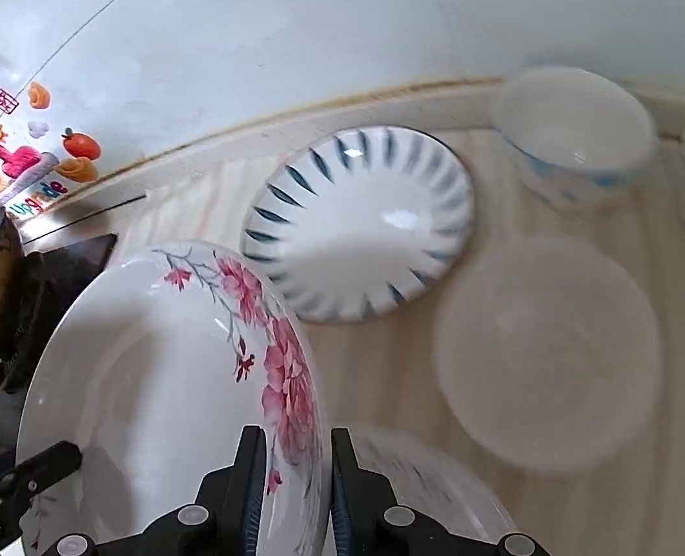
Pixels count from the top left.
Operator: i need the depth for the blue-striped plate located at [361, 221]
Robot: Estimated at 31.6 centimetres.
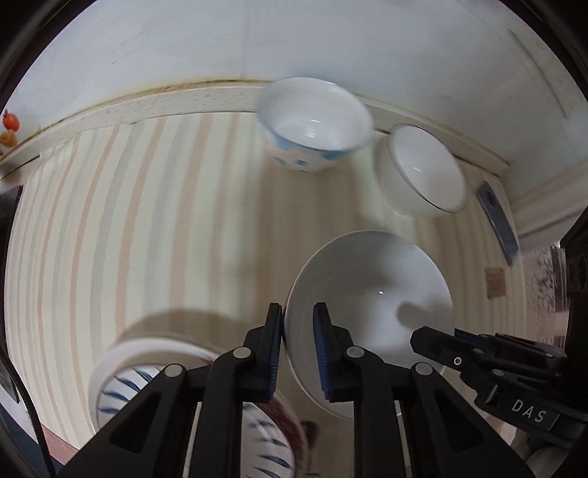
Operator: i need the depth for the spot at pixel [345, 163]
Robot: Estimated at 25.0 centimetres.
